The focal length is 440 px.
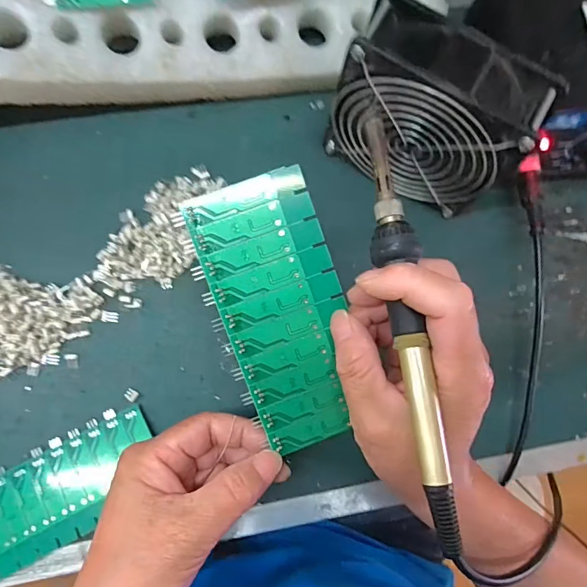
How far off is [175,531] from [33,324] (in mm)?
201

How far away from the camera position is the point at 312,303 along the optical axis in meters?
0.228

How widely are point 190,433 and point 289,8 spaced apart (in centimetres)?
30.4

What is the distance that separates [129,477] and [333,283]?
14.2 cm

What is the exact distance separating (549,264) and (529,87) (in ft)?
0.504

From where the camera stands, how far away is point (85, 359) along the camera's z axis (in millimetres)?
322

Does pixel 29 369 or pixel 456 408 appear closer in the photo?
pixel 456 408

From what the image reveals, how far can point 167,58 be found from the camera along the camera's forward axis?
1.053 ft

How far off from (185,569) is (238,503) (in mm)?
35

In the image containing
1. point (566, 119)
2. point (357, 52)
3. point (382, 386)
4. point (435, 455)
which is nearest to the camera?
point (435, 455)

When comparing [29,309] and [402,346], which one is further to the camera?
[29,309]

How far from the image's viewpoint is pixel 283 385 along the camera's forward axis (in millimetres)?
228

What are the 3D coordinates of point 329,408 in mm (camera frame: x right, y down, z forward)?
(19, 62, 231)

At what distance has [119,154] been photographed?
35.0 cm

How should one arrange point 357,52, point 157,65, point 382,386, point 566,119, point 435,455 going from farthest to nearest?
point 157,65 > point 566,119 > point 357,52 > point 382,386 > point 435,455

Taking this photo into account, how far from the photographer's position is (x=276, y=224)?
224 millimetres

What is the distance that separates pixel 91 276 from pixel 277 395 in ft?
0.606

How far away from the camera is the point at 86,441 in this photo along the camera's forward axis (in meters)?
0.305

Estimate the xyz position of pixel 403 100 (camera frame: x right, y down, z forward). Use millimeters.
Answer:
(64, -111, 266)

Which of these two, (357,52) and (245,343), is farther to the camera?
(357,52)

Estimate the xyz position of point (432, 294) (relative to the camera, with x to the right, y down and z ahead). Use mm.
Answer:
(56, 1, 179)

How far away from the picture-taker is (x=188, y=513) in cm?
19.7

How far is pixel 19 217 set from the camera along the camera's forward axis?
0.339 metres
